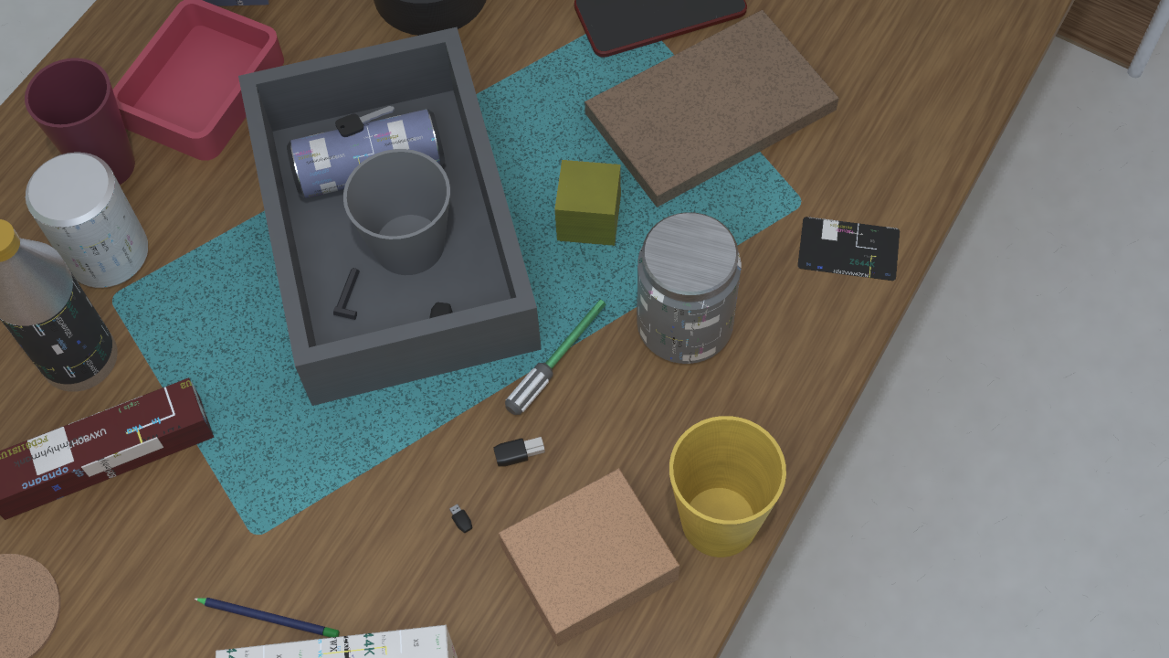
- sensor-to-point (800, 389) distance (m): 1.28
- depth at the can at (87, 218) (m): 1.25
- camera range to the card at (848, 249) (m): 1.34
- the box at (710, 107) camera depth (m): 1.39
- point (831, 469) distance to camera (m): 2.00
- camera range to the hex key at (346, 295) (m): 1.32
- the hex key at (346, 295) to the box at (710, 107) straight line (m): 0.37
